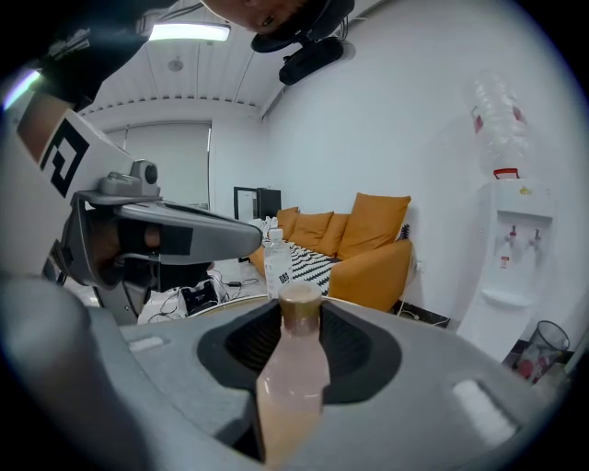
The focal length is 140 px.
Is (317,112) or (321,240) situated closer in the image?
(321,240)

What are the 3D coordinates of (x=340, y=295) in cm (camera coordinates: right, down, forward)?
(14.4, 21.7, 43.3)

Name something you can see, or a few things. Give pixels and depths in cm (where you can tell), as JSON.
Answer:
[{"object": "container", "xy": [290, 368]}, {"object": "water dispenser", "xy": [512, 248]}, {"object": "orange sofa", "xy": [358, 240], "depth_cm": 86.1}]

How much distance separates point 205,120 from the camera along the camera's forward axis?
2092 millimetres

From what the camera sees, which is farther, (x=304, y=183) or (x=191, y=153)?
(x=191, y=153)

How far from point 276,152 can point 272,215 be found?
45.46 inches

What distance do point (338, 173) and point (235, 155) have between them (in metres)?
2.244

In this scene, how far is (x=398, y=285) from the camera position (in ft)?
2.308

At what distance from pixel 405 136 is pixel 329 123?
2.699ft

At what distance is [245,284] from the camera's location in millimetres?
1378

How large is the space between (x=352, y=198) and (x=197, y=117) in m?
3.253

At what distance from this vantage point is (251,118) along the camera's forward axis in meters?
2.427

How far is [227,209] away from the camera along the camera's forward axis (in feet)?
8.249

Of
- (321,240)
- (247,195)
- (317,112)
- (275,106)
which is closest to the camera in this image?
(321,240)

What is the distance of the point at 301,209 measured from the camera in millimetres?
1791

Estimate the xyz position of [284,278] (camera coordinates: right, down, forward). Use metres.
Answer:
(-0.030, 0.106, 0.306)

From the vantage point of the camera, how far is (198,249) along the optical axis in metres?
0.086

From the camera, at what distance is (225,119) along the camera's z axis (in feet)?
7.164
